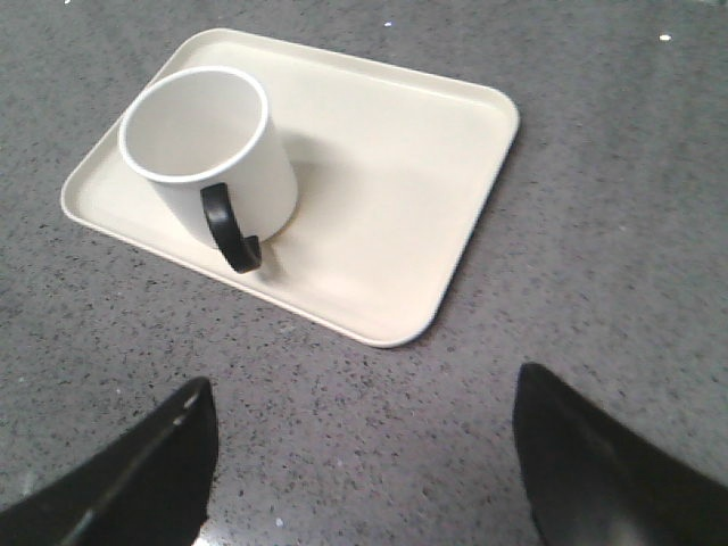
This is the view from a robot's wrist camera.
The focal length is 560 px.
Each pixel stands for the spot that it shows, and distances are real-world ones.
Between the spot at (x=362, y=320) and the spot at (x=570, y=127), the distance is 210 mm.
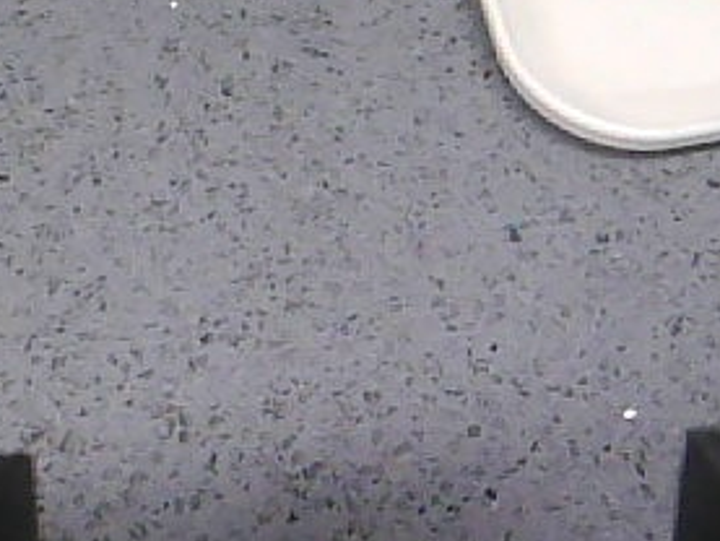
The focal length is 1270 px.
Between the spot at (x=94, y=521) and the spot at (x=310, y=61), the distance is 117 mm.
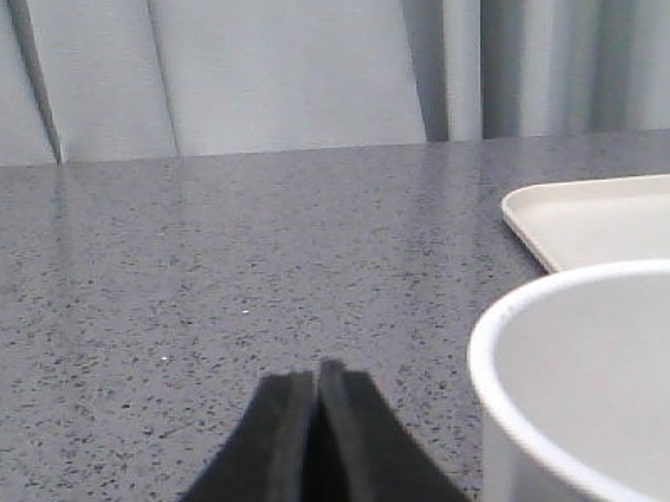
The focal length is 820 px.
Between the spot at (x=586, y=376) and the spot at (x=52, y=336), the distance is 239 mm.
